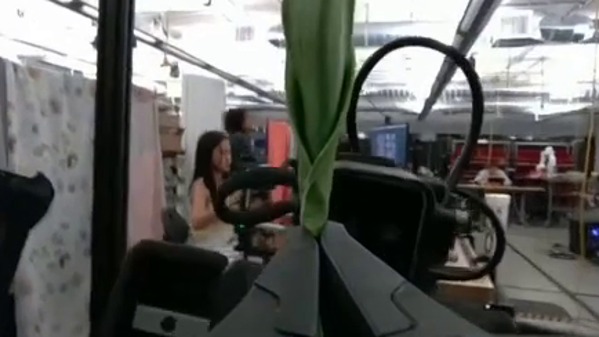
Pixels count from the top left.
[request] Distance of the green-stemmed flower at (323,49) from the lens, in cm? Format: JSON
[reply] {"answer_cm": 10.1}
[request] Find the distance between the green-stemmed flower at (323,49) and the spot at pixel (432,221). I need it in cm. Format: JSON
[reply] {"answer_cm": 12.0}
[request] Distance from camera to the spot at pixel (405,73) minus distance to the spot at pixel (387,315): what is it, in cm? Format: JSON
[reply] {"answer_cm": 505.1}
